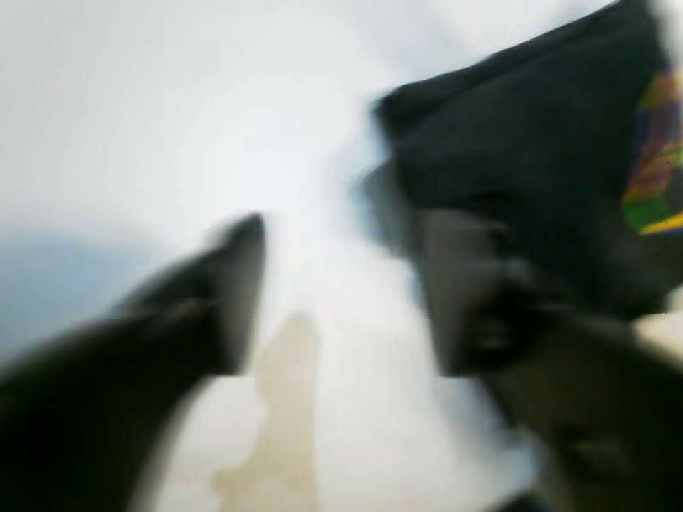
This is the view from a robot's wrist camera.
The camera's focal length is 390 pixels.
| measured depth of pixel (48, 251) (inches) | 5.9 |
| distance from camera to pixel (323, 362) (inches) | 7.1 |
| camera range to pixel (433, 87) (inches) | 8.1 |
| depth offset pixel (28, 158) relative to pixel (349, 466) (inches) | -1.2 |
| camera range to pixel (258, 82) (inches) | 7.1 |
